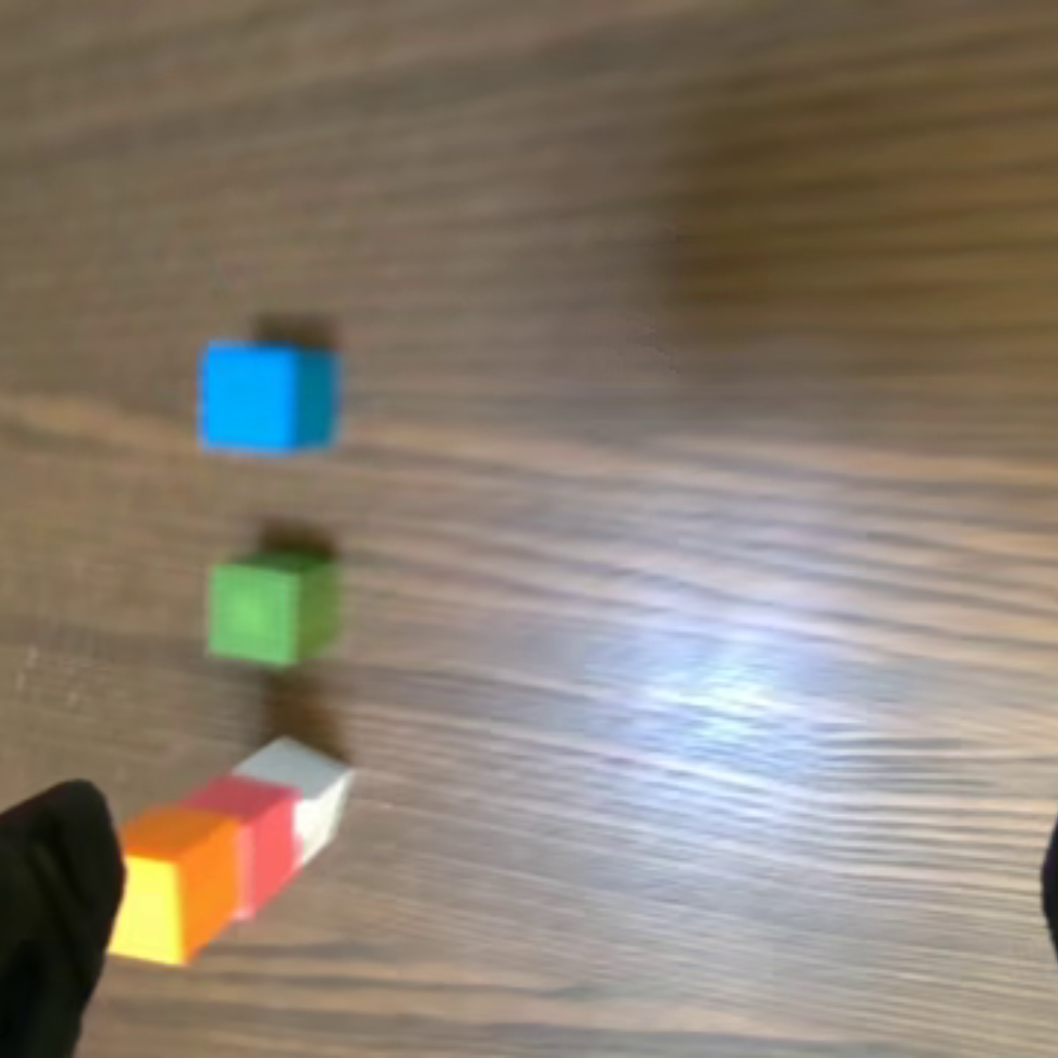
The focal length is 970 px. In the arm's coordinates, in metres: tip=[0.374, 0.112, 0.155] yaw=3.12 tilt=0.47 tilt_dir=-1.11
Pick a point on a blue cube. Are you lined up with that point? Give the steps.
Blue cube: pixel (268, 383)
Going straight down, the gripper lands at: (733, 605)
Offset right in the image ≈ -0.128 m
Offset up in the image ≈ 0.058 m
Image right, in the arm's axes = (cos(yaw), sin(yaw)) = (cos(3.12), sin(3.12)) = (-1.000, 0.022)
Image up, in the arm's axes = (-sin(yaw), cos(yaw)) = (-0.022, -1.000)
Move = offset right · image right + offset up · image up = -0.128 · (-1.000, 0.022) + 0.058 · (-0.022, -1.000) = (0.127, -0.061) m
Target = tip + move = (0.374, 0.112) + (0.127, -0.061) = (0.501, 0.051) m
Length of the move = √(0.127² + (-0.061)²) = 0.141 m
Lined up (within 0.02 m)? 0.141 ≥ 0.02, so no
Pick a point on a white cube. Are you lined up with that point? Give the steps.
White cube: pixel (286, 765)
Going straight down, the gripper lands at: (733, 605)
Offset right in the image ≈ -0.131 m
Offset up in the image ≈ -0.055 m
Image right, in the arm's axes = (cos(yaw), sin(yaw)) = (cos(3.12), sin(3.12)) = (-1.000, 0.022)
Image up, in the arm's axes = (-sin(yaw), cos(yaw)) = (-0.022, -1.000)
Move = offset right · image right + offset up · image up = -0.131 · (-1.000, 0.022) + (-0.055) · (-0.022, -1.000) = (0.132, 0.052) m
Target = tip + move = (0.374, 0.112) + (0.132, 0.052) = (0.506, 0.164) m
Length of the move = √(0.132² + 0.052²) = 0.142 m
Lined up (within 0.02 m)? 0.142 ≥ 0.02, so no
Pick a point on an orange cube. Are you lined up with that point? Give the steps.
Orange cube: pixel (177, 839)
Going straight down, the gripper lands at: (733, 605)
Offset right in the image ≈ -0.131 m
Offset up in the image ≈ -0.059 m
Image right, in the arm's axes = (cos(yaw), sin(yaw)) = (cos(3.12), sin(3.12)) = (-1.000, 0.022)
Image up, in the arm's axes = (-sin(yaw), cos(yaw)) = (-0.022, -1.000)
Move = offset right · image right + offset up · image up = -0.131 · (-1.000, 0.022) + (-0.059) · (-0.022, -1.000) = (0.132, 0.056) m
Target = tip + move = (0.374, 0.112) + (0.132, 0.056) = (0.506, 0.168) m
Length of the move = √(0.132² + 0.056²) = 0.143 m
Lined up (within 0.02 m)? 0.143 ≥ 0.02, so no
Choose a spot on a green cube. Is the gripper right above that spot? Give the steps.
Green cube: pixel (268, 589)
Going straight down, the gripper lands at: (733, 605)
Offset right in the image ≈ -0.129 m
Offset up in the image ≈ 0.000 m
Image right, in the arm's axes = (cos(yaw), sin(yaw)) = (cos(3.12), sin(3.12)) = (-1.000, 0.022)
Image up, in the arm's axes = (-sin(yaw), cos(yaw)) = (-0.022, -1.000)
Move = offset right · image right + offset up · image up = -0.129 · (-1.000, 0.022) + 0.000 · (-0.022, -1.000) = (0.129, -0.003) m
Target = tip + move = (0.374, 0.112) + (0.129, -0.003) = (0.503, 0.109) m
Length of the move = √(0.129² + (-0.003)²) = 0.129 m
Lined up (within 0.02 m)? 0.129 ≥ 0.02, so no
